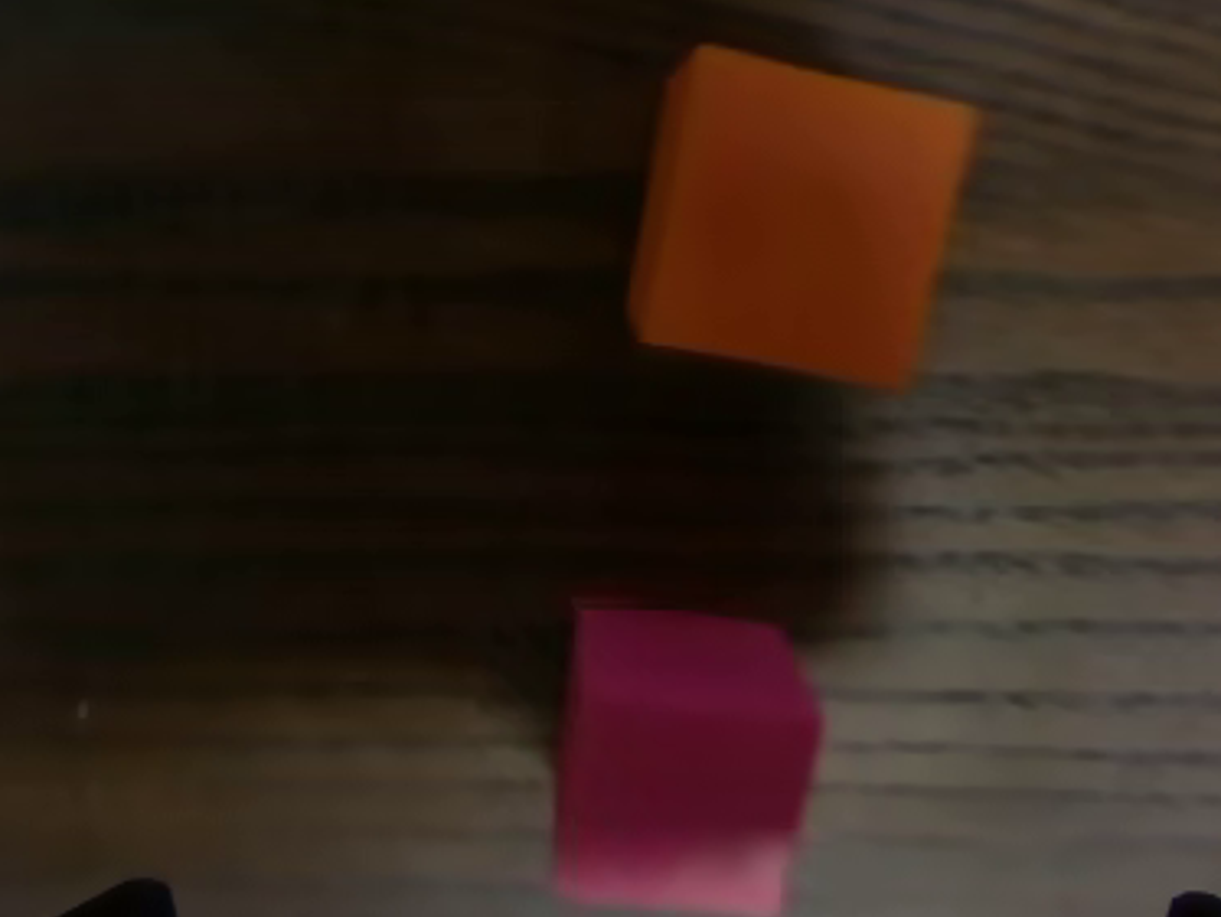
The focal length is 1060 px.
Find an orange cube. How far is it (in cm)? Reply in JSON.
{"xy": [811, 161], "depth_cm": 9.1}
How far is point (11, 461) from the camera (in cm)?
11.8
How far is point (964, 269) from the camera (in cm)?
12.2
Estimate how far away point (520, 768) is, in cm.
13.7
